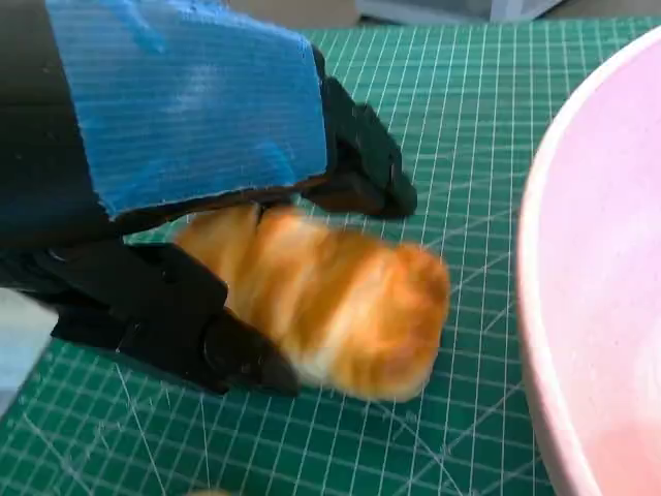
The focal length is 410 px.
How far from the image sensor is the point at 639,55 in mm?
91

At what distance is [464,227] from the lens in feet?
0.63

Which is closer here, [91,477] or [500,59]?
[91,477]

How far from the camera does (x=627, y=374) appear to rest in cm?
13.3

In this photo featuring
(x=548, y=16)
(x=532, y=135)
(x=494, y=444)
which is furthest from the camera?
(x=548, y=16)

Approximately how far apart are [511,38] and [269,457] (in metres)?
0.29

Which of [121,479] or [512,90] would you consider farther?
[512,90]

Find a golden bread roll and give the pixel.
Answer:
(331, 310)

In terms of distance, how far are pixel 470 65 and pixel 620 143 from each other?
182 mm

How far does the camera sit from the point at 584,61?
0.791 ft

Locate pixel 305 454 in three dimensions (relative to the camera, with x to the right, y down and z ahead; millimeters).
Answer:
(-9, 76, 150)

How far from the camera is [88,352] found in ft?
0.63

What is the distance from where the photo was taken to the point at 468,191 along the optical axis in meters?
0.20

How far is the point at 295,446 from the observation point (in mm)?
152

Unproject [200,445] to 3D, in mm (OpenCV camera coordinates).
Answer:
(-51, 77, 158)

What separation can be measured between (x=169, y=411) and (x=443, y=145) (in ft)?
0.62

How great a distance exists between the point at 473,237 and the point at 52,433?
206 mm

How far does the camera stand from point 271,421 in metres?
0.16
